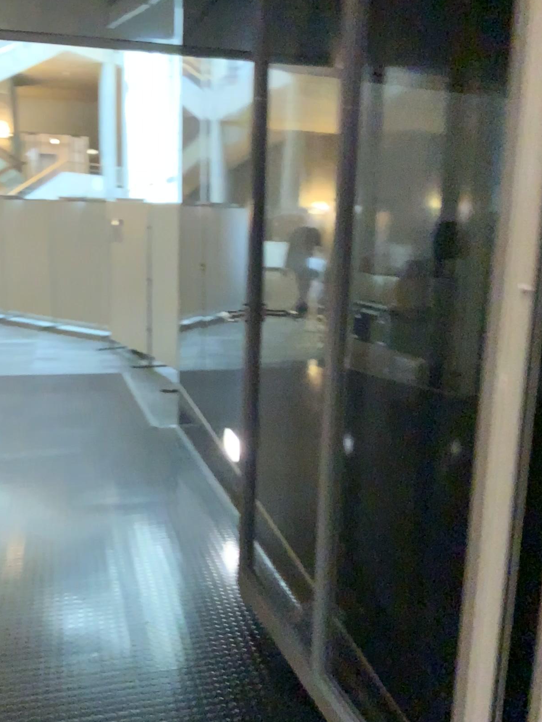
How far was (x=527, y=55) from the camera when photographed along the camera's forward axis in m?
1.19

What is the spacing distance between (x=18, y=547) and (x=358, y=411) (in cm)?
208

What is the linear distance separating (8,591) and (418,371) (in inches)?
75.8

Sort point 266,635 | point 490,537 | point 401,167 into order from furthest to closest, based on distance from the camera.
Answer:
1. point 266,635
2. point 401,167
3. point 490,537

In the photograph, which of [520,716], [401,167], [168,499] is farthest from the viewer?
[168,499]

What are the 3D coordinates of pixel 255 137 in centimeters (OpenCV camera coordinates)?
(-5, -75, 243)

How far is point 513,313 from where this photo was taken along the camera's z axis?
1276 mm

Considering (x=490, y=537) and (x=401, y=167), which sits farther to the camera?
(x=401, y=167)

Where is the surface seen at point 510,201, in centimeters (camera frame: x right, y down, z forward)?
(41, -27, 124)

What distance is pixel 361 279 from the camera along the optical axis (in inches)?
69.3

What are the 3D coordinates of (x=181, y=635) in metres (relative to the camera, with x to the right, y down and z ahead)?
(-0.31, 0.95, 2.51)

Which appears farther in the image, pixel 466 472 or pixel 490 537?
pixel 466 472

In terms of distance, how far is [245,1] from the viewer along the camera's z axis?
367cm

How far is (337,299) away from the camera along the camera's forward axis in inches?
72.0

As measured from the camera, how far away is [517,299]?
127cm

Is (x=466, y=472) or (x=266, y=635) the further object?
(x=266, y=635)

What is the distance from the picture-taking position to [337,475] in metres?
1.93

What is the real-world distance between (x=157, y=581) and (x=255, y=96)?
1.88 meters

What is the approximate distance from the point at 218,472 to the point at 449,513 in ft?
7.76

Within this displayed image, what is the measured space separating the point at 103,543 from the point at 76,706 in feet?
3.95

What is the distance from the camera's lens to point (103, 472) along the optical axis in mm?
4219

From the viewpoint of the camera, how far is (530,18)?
1178 mm

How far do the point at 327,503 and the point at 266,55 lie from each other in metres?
1.41
